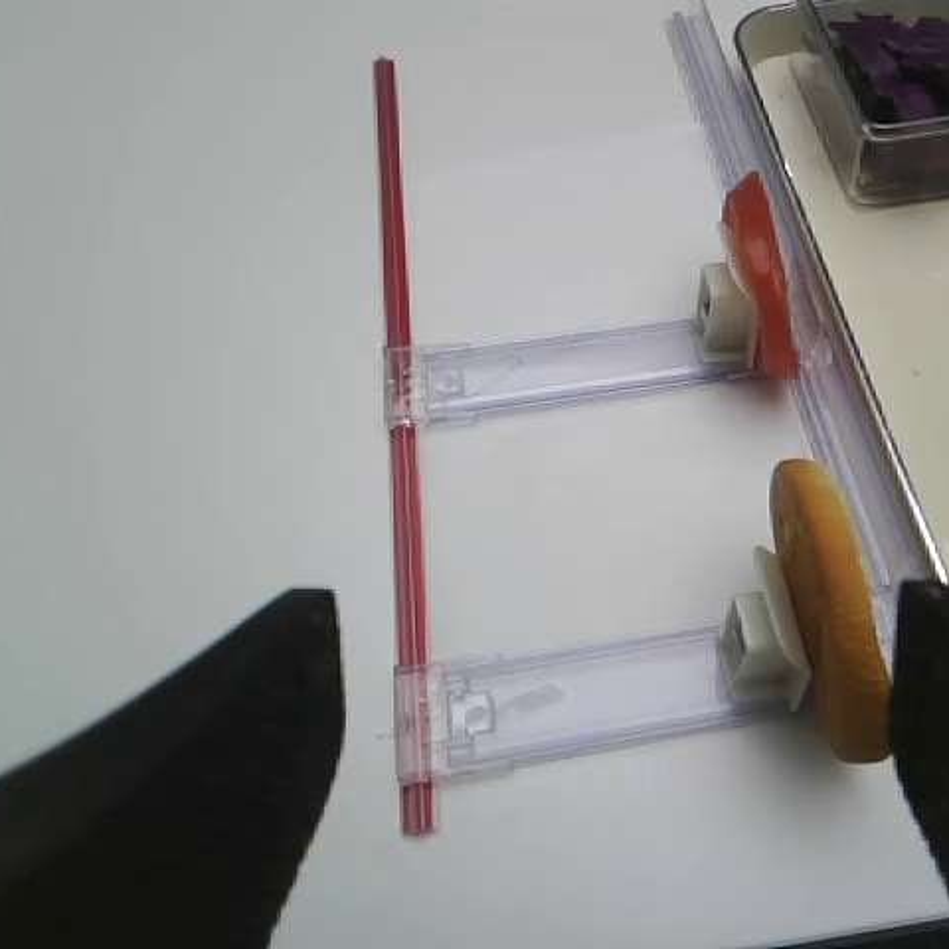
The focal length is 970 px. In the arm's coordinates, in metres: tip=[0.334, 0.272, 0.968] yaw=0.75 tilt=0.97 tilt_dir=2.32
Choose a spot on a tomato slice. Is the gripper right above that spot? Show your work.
Tomato slice: at (756, 267)
Where the gripper would land: (609, 910)
Gap right in the picture ≈ 0.056 m
Gap up in the picture ≈ 0.209 m
Picture right, in the arm's axes = (cos(yaw), sin(yaw)) = (cos(0.75), sin(0.75)) = (0.732, 0.682)
Picture up, in the arm's axes = (-sin(yaw), cos(yaw)) = (-0.682, 0.732)
Move = gap right * picture right + gap up * picture up = 0.056 * (0.732, 0.682) + 0.209 * (-0.682, 0.732) = (-0.102, 0.191) m
New position = tip + move = (0.334, 0.272) + (-0.102, 0.191) = (0.232, 0.463) m
Distance to move = sqrt((-0.102)^2 + 0.191^2) = 0.217 m
Lined up (within 0.02 m)? 0.217 >= 0.02, so no
